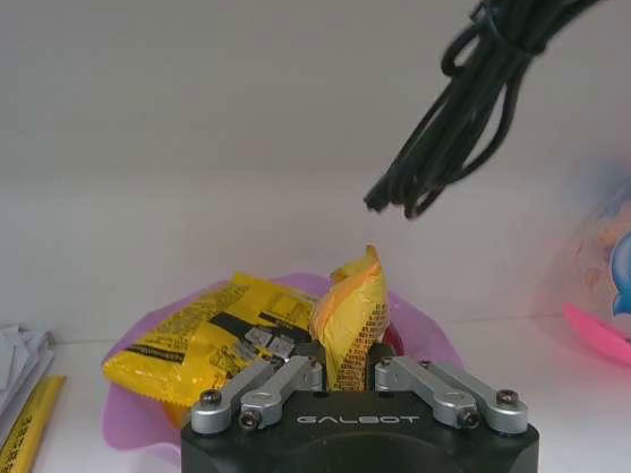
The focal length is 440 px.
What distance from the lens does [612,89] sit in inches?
14.37

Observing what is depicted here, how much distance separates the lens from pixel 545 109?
364 mm

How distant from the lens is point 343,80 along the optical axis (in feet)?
1.114

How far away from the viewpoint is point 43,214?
347 millimetres

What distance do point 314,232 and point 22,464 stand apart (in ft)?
0.820

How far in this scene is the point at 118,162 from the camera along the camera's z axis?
34.1 cm

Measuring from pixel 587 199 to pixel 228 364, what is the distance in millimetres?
348

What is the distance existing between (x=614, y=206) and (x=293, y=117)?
0.899 ft

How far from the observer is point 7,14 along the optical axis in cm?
30.3

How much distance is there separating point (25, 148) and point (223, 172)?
0.476 ft

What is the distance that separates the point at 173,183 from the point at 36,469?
20.9 centimetres

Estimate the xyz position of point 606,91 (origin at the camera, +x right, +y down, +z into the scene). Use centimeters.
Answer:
(24.1, -12.1, 36.5)

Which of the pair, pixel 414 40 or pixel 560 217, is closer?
pixel 414 40

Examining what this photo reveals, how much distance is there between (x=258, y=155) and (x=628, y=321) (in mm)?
303

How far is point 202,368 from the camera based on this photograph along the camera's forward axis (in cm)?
23.6

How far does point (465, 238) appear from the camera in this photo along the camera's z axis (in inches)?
15.52

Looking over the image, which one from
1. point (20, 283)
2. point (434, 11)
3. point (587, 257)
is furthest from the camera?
point (587, 257)

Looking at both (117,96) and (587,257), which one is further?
(587,257)

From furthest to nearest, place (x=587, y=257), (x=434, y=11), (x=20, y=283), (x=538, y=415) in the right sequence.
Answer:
(x=587, y=257) > (x=20, y=283) > (x=434, y=11) > (x=538, y=415)

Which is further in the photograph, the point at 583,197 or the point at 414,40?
the point at 583,197

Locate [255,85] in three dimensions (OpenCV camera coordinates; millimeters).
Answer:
(-45, -112, 334)

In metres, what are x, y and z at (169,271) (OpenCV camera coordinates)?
(-0.123, 0.029, 0.373)

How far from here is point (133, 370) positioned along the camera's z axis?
0.786 feet
